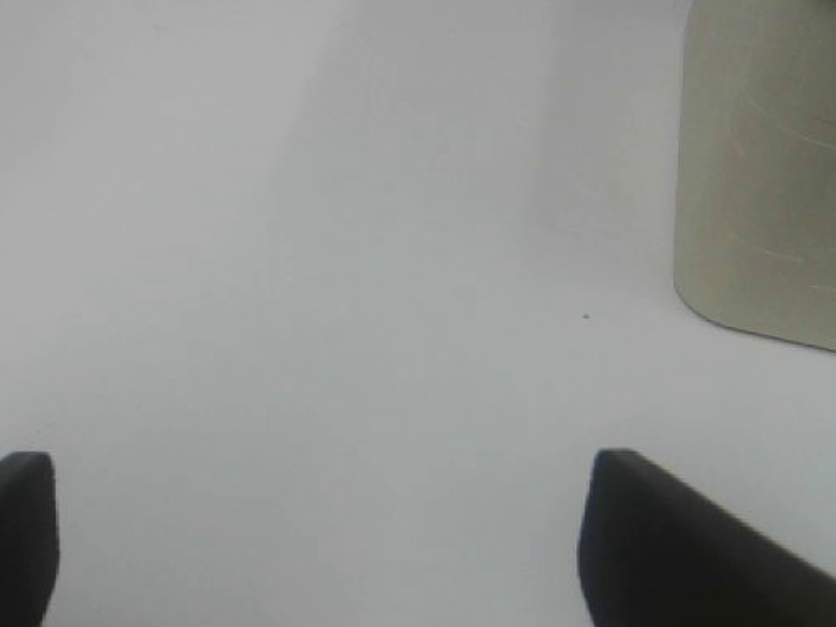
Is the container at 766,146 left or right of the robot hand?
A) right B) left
A)
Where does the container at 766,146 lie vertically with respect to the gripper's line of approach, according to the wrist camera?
0.4 centimetres up
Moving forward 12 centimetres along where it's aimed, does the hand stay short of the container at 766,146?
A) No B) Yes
B)
